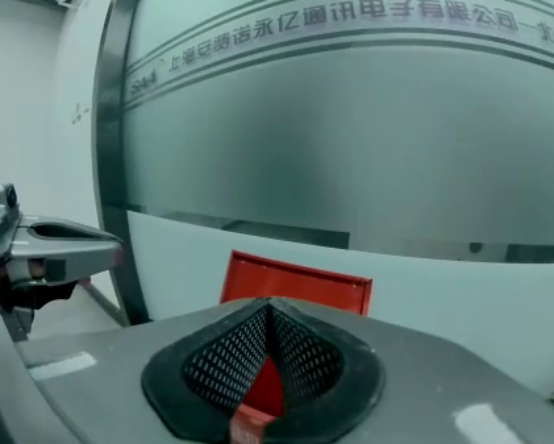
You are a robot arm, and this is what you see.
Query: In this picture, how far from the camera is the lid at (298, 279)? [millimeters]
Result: Somewhere near 488 millimeters.
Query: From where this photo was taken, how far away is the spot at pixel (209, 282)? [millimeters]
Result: Close to 657 millimeters.
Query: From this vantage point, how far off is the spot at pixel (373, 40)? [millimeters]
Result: Estimated at 301 millimeters.
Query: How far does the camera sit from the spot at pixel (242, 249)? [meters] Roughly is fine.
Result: Roughly 0.57 meters.
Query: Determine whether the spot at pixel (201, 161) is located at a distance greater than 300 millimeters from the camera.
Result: Yep
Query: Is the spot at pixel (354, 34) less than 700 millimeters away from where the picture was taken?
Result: Yep
